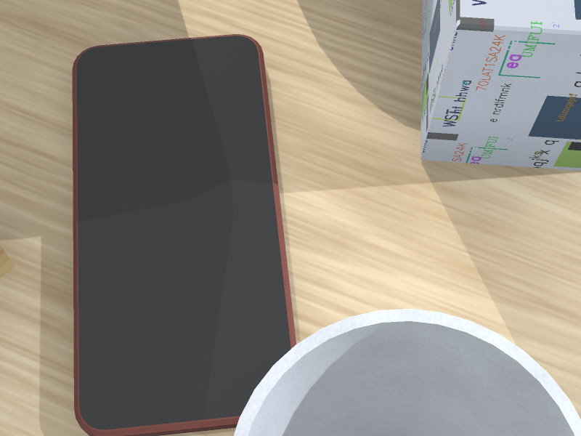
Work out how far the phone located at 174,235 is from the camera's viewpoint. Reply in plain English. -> By my estimate, the phone located at 174,235 is 0.309 m from the camera.
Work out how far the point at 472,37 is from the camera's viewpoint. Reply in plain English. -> By my estimate, the point at 472,37 is 0.264 m from the camera.
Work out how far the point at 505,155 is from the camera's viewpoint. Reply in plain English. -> By my estimate, the point at 505,155 is 0.323 m from the camera.
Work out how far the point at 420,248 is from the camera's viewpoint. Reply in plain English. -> By my estimate, the point at 420,248 is 0.316 m from the camera.
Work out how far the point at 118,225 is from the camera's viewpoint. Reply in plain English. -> By my estimate, the point at 118,225 is 0.310 m from the camera.
